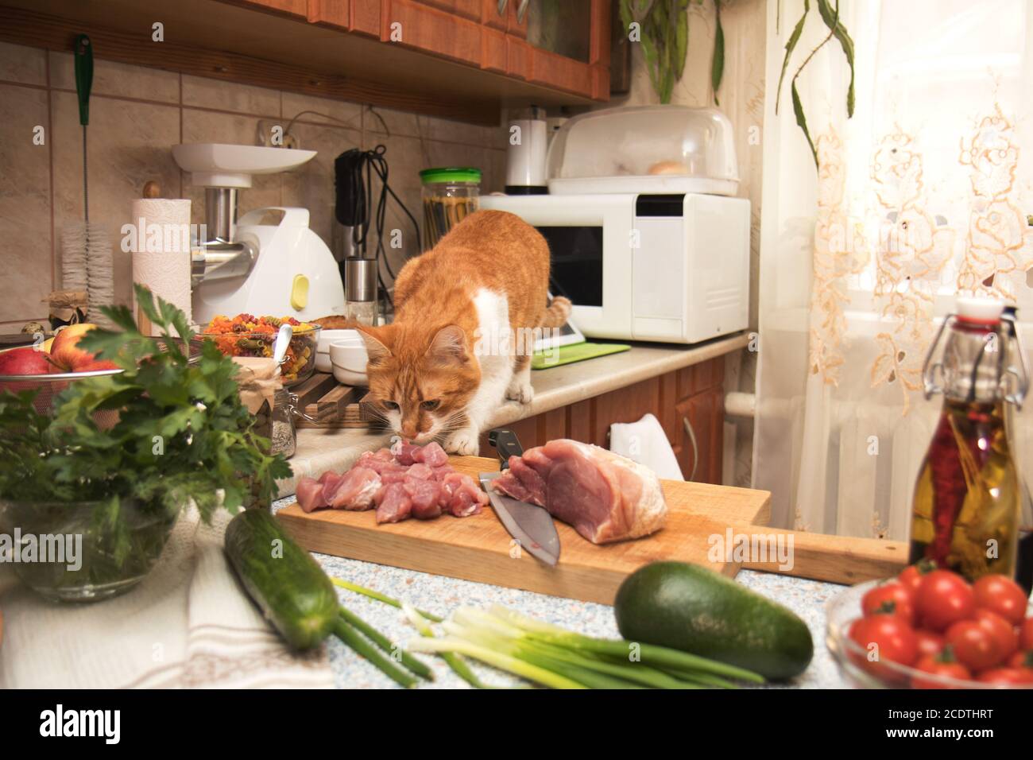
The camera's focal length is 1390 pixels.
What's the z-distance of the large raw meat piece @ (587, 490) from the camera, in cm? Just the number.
114.9
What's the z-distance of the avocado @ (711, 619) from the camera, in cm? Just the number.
93.9
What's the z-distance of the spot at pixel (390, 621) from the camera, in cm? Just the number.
104.3
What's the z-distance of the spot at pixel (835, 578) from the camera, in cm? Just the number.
111.2
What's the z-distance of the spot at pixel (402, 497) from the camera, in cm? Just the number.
119.0
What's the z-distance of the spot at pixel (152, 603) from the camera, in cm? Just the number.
103.3
